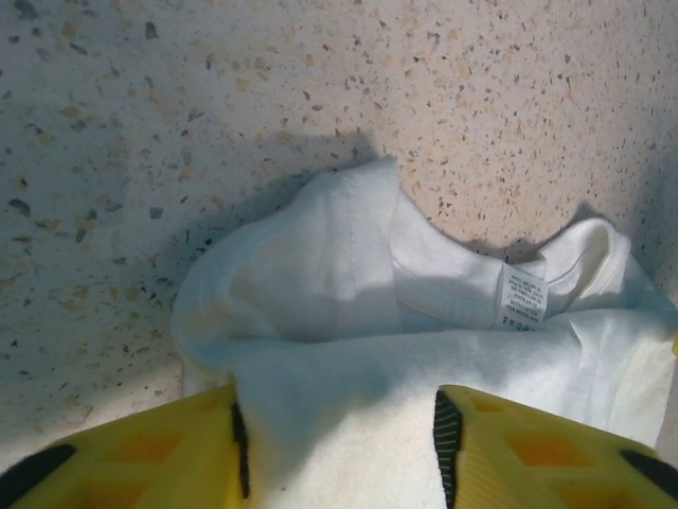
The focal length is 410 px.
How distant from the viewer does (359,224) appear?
11.5 cm

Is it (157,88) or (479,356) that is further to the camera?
(479,356)

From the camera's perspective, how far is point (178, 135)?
0.097m

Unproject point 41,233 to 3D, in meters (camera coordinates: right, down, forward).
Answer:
(-0.062, -0.004, 0.085)

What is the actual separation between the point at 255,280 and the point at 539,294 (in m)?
0.128

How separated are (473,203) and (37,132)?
0.136 metres

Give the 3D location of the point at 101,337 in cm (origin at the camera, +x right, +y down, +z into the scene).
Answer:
(-5.5, 1.9, 9.4)

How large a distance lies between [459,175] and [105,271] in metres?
0.119

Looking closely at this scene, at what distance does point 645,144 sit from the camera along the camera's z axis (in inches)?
9.30

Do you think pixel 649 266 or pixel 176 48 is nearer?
pixel 176 48

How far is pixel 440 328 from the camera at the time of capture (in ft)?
0.477

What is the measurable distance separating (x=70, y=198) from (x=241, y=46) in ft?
0.176

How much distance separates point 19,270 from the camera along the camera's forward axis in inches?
3.31

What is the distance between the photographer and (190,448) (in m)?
0.063

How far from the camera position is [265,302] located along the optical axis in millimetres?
104

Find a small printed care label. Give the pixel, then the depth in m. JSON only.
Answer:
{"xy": [521, 295], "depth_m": 0.165}

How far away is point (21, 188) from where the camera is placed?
82mm

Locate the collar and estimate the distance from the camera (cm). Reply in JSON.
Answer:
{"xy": [446, 277], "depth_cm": 14.5}

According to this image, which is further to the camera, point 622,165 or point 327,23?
point 622,165
